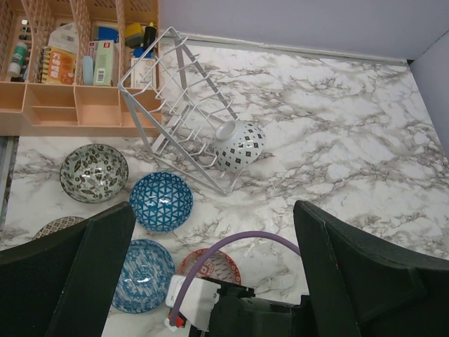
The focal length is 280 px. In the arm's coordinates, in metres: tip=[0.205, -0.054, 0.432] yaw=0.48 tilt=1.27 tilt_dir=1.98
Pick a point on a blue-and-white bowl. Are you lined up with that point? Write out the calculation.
Blue-and-white bowl: at (149, 266)
Where the gripper would land if lowered vertically: (174, 263)
Gap right in the image ≈ -0.047 m
Gap up in the image ≈ -0.007 m
Image right, in the arm's axes = (cos(yaw), sin(yaw)) = (cos(0.48), sin(0.48)) = (0.887, 0.462)
Image up, in the arm's axes = (-sin(yaw), cos(yaw)) = (-0.462, 0.887)
Move = gap right * image right + gap up * image up = -0.047 * (0.887, 0.462) + (-0.007) * (-0.462, 0.887) = (-0.038, -0.028) m
Target = tip + move = (0.205, -0.054) + (-0.038, -0.028) = (0.167, -0.082) m
Distance to move = sqrt((-0.038)^2 + (-0.028)^2) = 0.047 m
Lined up (within 0.02 m)? 0.047 >= 0.02, so no
